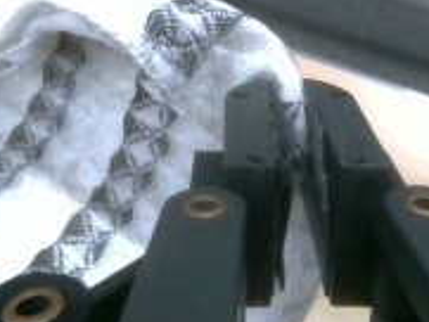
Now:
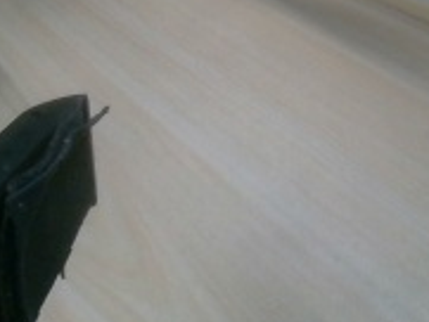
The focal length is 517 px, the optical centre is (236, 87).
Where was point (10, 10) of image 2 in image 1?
out of view
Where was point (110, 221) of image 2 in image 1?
out of view
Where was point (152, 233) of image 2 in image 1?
out of view
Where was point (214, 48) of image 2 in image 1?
out of view
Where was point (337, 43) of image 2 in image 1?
out of view
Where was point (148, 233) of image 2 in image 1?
out of view
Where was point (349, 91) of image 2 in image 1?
out of view
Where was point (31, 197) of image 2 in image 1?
on the gripper
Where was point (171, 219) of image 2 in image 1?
out of view
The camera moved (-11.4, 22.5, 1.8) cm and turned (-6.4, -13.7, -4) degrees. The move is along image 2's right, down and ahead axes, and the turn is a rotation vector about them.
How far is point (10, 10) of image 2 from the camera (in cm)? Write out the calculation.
Match in image 1: out of view, so can't triangulate
Estimated depth ~ 30.4 cm
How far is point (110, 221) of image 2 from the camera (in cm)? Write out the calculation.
Match in image 1: out of view, so can't triangulate
Estimated depth ~ 20.2 cm
